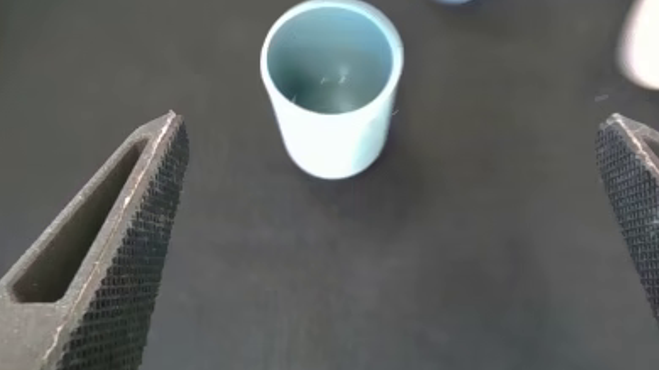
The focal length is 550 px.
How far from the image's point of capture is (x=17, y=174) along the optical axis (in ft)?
1.20

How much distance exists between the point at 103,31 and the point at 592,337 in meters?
0.39

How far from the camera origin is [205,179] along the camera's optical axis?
360mm

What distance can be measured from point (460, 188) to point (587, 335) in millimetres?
112

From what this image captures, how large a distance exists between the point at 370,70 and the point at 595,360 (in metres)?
0.21

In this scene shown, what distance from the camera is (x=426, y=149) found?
36.1cm

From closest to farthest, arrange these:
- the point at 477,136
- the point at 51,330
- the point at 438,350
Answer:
the point at 51,330 < the point at 438,350 < the point at 477,136

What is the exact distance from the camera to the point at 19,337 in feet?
0.25

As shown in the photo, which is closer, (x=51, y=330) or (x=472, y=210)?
(x=51, y=330)

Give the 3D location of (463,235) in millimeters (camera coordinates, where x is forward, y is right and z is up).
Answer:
(339, 84, -31)

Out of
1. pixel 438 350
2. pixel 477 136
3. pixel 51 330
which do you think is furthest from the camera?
pixel 477 136

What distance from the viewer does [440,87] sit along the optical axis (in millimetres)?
377

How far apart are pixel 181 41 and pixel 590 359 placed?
13.42 inches

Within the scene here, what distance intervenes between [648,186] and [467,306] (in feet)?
0.76

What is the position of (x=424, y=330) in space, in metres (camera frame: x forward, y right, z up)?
(0.320, 0.056, -0.084)

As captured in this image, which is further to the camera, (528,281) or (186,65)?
(186,65)

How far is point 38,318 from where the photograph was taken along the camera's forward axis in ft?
0.26

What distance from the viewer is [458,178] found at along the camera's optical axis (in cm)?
35.3

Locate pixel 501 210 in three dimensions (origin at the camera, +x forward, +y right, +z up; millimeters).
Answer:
(344, 109, -16)

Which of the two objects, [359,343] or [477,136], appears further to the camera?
[477,136]

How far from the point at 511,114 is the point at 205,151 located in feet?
0.69

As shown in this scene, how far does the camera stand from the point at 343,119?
0.26 metres

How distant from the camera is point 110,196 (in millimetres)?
106
